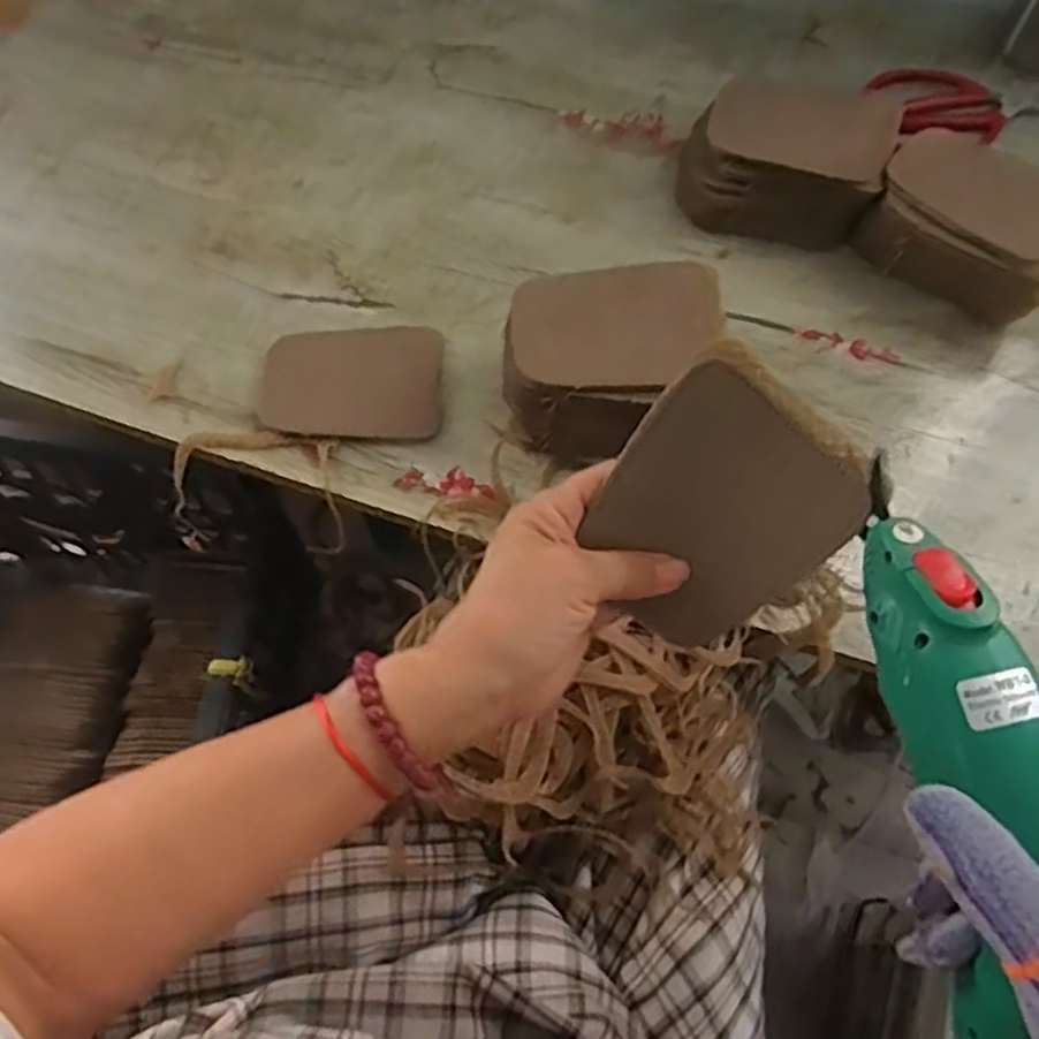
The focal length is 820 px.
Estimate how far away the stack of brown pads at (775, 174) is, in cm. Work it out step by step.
Edges: (679, 157), (891, 157)
Physical size ≈ 15.1 cm
Size in the image = 891 - 679 = 212 px
Distance = focal length * physical size / size in the image = 820 * 15.1 / 212 = 58.4 cm
